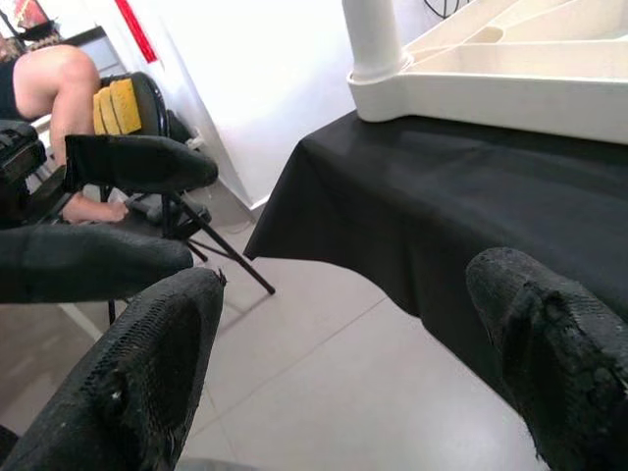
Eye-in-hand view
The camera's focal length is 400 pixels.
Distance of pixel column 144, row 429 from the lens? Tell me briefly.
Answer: Around 2.5 inches.
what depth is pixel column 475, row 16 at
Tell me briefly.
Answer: Roughly 13.6 inches from the viewpoint.
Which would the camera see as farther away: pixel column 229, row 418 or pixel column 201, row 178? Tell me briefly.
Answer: Pixel column 229, row 418.
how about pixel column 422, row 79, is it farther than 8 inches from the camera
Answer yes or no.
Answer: yes
